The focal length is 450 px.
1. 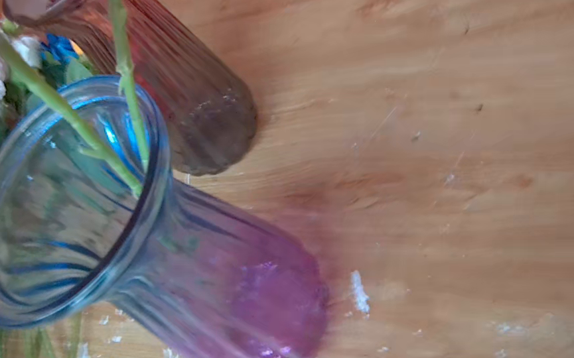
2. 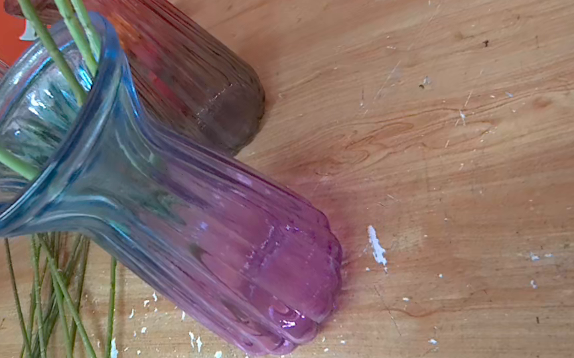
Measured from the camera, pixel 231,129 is 40 cm away.
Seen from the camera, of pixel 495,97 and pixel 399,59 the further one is pixel 399,59.
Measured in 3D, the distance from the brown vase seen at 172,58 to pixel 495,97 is 24 cm.
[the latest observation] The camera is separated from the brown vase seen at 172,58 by 35 cm.
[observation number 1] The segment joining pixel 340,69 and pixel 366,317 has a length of 21 cm.
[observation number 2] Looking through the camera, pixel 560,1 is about 32 cm away.
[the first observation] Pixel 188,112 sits 36 cm from the camera.
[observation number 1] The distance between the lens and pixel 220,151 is 40 cm.
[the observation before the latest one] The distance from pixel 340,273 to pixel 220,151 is 15 cm.
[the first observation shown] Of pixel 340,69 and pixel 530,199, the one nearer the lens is pixel 530,199.
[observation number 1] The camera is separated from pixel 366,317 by 33 cm.
